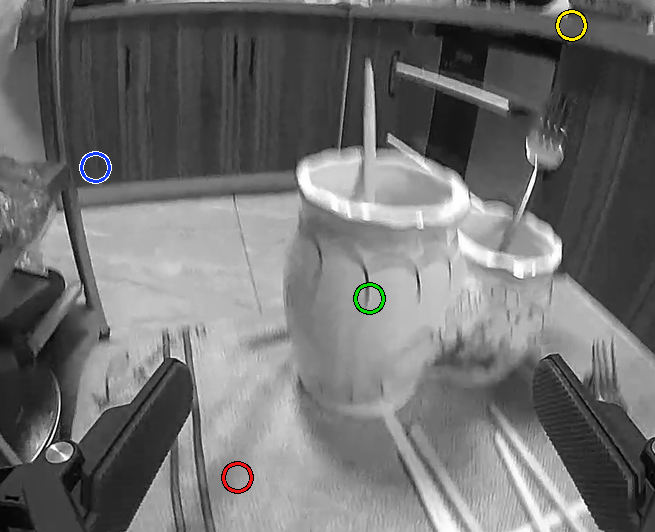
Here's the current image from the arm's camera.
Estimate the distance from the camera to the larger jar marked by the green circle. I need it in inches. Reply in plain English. 7.4 inches from the camera.
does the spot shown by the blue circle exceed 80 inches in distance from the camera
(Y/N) N
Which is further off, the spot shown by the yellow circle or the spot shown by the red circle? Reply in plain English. I'd go with the spot shown by the yellow circle.
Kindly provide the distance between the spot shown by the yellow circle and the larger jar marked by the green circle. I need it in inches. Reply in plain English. Estimated: 24.3 inches.
